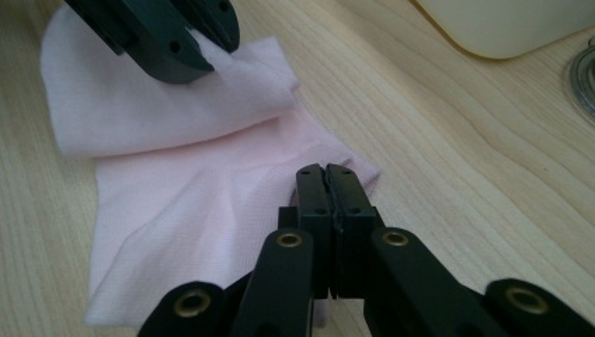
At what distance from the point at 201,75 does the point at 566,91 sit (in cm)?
17.3

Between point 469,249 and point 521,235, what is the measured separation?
2.3 cm

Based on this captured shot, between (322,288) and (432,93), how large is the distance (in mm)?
116

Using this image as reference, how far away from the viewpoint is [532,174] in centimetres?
12.9

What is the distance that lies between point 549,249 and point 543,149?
0.046m

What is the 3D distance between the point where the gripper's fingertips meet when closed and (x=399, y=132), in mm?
49

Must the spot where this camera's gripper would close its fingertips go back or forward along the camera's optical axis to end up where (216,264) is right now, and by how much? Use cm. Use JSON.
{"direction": "back", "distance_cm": 1.7}

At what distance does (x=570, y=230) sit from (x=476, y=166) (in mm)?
41

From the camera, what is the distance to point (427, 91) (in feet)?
0.479

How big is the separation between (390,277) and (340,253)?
0.015 meters

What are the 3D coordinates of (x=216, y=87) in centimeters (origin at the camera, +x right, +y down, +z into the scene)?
(-2.6, -2.6, 10.0)

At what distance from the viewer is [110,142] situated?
0.110 m

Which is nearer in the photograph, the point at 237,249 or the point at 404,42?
the point at 237,249

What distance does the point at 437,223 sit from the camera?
118mm

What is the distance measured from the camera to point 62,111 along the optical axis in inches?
4.11

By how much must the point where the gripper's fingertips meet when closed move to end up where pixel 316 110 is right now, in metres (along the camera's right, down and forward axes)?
(0.000, -0.033, 0.026)

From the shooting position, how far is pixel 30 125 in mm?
128

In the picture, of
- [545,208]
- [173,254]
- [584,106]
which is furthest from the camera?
[584,106]

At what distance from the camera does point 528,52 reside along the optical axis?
0.528 ft

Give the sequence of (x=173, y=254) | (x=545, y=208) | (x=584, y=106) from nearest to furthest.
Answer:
(x=173, y=254), (x=545, y=208), (x=584, y=106)

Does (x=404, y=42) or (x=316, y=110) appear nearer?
(x=316, y=110)

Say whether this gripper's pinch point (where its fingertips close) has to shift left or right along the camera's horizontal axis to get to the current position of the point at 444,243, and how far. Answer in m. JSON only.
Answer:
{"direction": "right", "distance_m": 0.047}

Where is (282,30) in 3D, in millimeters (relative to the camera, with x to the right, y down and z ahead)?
(-7, -72, 160)

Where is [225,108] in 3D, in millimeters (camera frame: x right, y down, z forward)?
(-25, -20, 105)

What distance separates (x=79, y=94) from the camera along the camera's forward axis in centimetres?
10.7

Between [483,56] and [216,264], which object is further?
[483,56]

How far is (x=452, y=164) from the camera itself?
0.425 feet
